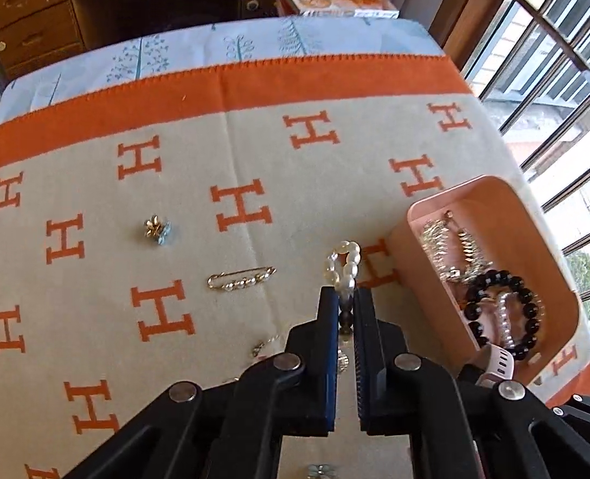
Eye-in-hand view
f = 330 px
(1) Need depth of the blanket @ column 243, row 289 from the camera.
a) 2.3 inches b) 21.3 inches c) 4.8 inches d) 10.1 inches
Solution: d)
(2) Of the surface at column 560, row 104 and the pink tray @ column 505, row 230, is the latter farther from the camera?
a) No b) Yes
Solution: a)
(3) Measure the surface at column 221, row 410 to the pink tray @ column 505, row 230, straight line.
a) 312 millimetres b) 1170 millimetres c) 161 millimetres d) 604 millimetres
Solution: a)
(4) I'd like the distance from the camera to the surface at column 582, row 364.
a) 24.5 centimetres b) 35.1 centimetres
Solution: a)
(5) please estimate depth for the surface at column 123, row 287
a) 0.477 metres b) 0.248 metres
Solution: b)
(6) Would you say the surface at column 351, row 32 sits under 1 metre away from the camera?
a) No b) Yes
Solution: b)
